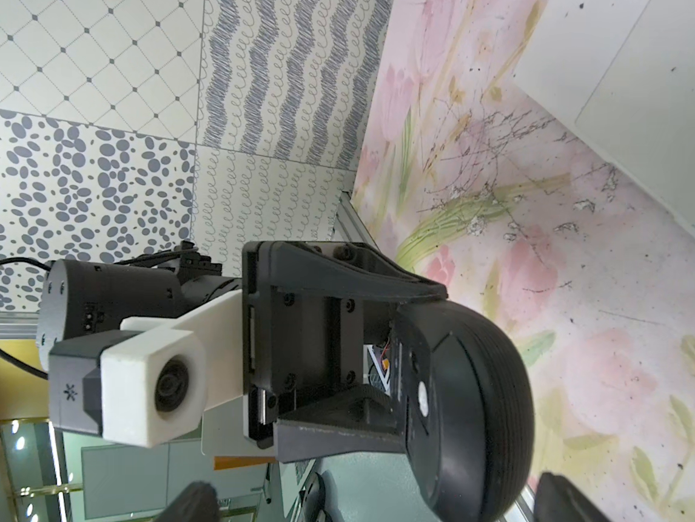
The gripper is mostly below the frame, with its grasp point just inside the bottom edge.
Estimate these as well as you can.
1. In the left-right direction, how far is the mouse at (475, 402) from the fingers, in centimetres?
2.6 cm to the right, more or less.
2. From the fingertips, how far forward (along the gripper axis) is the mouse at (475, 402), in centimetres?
1.8 cm in the pointing direction.
